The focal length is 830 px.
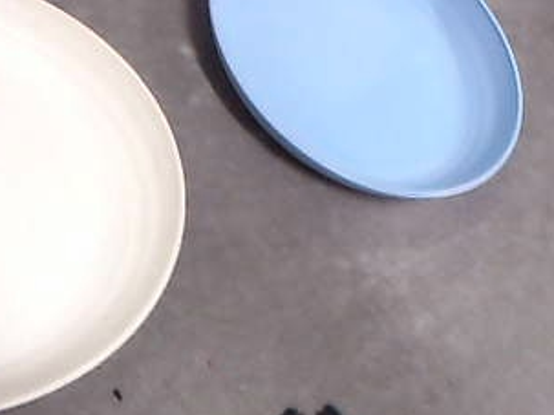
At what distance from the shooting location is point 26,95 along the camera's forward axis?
0.39 metres

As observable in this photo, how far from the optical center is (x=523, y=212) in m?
0.49

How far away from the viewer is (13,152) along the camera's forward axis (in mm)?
375

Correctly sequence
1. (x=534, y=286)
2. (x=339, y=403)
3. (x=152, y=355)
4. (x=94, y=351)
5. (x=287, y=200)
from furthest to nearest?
1. (x=534, y=286)
2. (x=287, y=200)
3. (x=339, y=403)
4. (x=152, y=355)
5. (x=94, y=351)

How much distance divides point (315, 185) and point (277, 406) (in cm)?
12.3

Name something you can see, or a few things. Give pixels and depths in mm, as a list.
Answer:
- blue plate (366, 46): 497 mm

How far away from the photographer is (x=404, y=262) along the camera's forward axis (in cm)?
43.8

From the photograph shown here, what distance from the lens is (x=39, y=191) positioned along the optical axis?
0.37 m

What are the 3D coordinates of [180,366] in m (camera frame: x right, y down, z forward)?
(-0.042, 0.070, 0.363)

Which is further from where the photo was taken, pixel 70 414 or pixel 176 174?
pixel 176 174

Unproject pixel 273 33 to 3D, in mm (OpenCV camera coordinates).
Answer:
(-2, -97, 467)

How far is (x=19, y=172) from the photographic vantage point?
37.2cm

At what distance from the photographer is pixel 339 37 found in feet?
1.61

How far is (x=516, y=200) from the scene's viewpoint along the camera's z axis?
19.48 inches

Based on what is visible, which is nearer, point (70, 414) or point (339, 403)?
point (70, 414)

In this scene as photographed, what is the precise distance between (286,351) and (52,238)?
0.12m

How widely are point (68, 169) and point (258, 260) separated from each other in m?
0.10

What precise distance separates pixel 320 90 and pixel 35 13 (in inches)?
6.11
